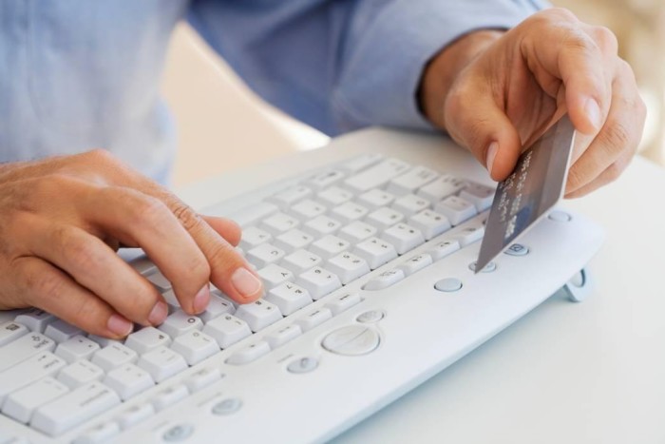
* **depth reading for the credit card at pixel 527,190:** 0.60 m.
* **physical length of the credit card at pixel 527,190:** 0.08 m.
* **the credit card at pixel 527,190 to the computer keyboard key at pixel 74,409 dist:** 0.22 m.
